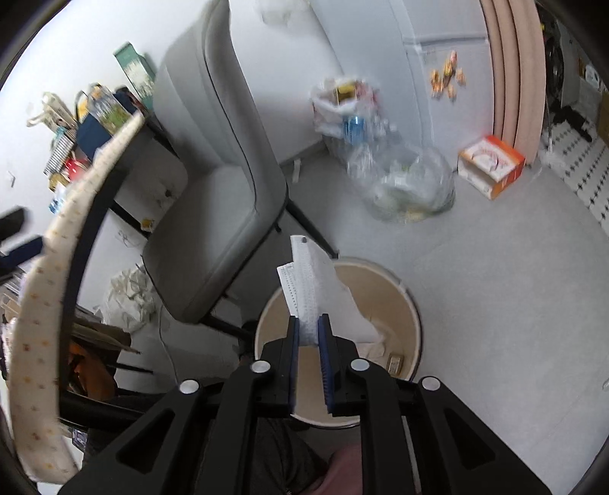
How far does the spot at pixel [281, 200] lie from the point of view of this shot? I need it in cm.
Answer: Roughly 51.1 centimeters
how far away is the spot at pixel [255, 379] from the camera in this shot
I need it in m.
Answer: Roughly 0.071 meters
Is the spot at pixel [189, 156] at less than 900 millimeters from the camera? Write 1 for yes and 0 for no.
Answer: 1
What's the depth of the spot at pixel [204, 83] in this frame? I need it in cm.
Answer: Roughly 27.2 centimeters
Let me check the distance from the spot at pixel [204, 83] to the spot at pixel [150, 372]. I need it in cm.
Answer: Roughly 130.7 centimeters
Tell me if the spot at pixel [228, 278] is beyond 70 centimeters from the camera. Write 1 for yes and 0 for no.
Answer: 0
